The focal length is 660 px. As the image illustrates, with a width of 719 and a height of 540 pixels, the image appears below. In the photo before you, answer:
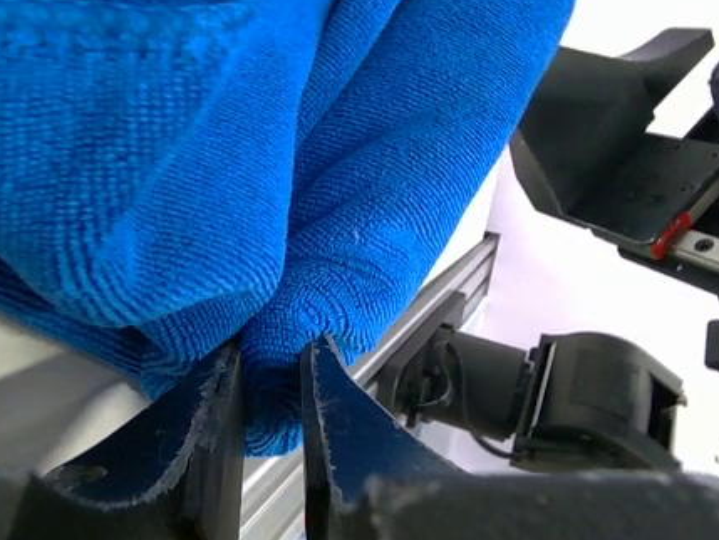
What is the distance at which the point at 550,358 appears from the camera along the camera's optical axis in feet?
1.37

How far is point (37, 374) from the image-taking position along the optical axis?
0.12m

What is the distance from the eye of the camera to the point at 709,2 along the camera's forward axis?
0.62m

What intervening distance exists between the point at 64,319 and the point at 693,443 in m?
0.40

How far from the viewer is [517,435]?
1.353ft

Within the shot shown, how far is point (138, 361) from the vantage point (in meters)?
0.14

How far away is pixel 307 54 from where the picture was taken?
0.481 ft

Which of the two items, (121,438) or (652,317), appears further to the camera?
(652,317)

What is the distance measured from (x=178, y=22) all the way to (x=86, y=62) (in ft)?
0.04

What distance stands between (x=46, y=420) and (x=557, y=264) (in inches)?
25.80

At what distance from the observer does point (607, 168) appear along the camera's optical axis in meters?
0.27

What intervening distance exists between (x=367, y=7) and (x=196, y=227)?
3.69 inches

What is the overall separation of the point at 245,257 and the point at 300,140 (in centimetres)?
6.3

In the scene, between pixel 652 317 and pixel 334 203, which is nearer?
pixel 334 203

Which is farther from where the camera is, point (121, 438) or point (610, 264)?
point (610, 264)

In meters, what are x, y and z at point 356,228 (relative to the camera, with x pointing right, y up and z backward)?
(-0.001, 0.010, -0.158)

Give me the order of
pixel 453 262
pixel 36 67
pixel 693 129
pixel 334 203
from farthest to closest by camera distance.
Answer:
pixel 453 262 → pixel 693 129 → pixel 334 203 → pixel 36 67

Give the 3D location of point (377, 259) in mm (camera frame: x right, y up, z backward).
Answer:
(4, 3, -157)

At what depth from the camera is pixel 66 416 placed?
0.422ft

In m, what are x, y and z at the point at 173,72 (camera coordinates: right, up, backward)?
(-0.020, 0.021, -0.069)

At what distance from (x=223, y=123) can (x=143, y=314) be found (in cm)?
3.8

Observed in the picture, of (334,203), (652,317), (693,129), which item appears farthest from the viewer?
(652,317)

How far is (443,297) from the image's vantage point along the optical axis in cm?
50.6
